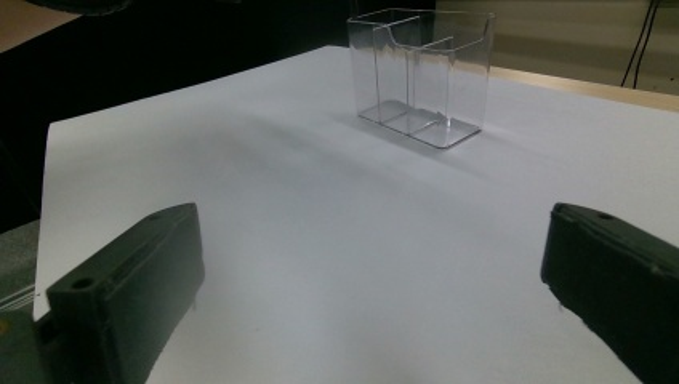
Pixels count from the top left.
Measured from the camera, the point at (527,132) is 312 mm away.
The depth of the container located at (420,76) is 285 mm.
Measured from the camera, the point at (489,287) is 182 mm away.
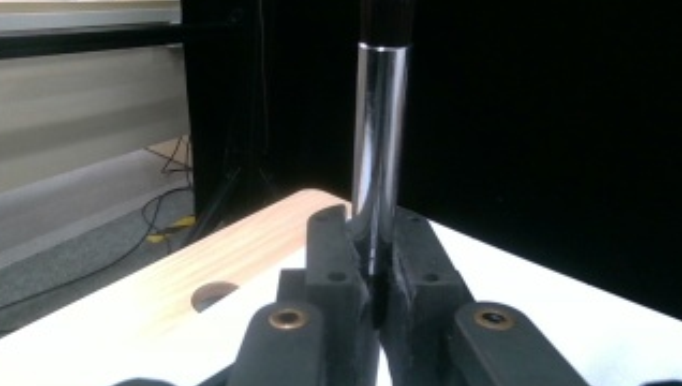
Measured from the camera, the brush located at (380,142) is 82 mm away.
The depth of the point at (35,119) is 1294 mm.
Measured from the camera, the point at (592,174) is 951 mm away.
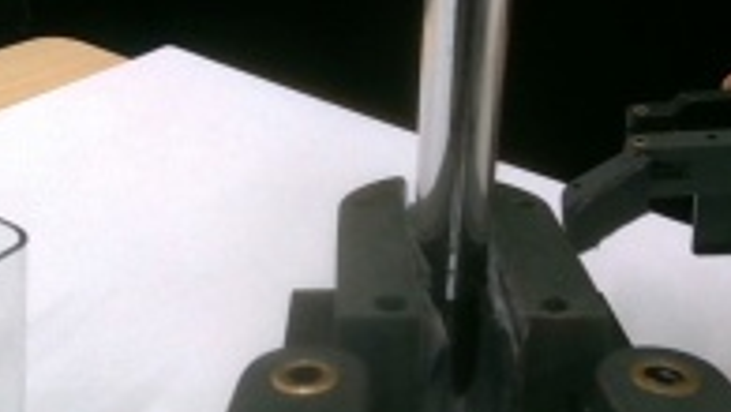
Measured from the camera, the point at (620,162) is 280 mm away.
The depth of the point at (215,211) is 404 mm.
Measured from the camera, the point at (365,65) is 1155 mm away.
